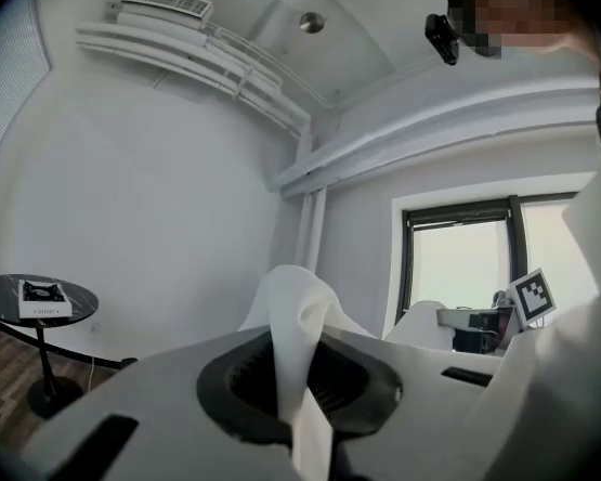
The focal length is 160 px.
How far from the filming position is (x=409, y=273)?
4.162ft

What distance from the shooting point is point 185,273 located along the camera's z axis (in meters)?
1.233

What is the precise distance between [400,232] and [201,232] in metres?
1.783

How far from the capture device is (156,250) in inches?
42.60

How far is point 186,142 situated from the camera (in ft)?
4.131

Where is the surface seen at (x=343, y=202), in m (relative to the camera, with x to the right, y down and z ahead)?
(0.453, -0.402, 1.662)

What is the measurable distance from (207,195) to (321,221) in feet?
3.700

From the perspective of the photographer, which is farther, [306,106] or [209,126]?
[306,106]

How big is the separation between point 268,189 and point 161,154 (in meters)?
1.163

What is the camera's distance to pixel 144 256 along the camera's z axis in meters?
1.013

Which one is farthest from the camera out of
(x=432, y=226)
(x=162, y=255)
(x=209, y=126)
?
(x=209, y=126)

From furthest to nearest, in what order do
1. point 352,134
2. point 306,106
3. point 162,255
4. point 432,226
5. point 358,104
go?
1. point 306,106
2. point 358,104
3. point 432,226
4. point 162,255
5. point 352,134

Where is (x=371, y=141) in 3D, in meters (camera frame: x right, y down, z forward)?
(0.532, -0.732, 1.059)

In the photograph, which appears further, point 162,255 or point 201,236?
point 201,236

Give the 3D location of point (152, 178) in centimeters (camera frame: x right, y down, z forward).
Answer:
(-127.7, -55.2, 106.3)

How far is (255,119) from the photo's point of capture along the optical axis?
1.785 meters

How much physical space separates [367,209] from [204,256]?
155.2 cm

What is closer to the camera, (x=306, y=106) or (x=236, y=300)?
(x=236, y=300)

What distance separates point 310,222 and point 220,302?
120.0cm

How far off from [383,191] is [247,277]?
1.555 m

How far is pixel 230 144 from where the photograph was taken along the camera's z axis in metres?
1.564

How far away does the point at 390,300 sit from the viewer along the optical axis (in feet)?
3.675

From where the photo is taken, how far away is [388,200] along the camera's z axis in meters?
1.290
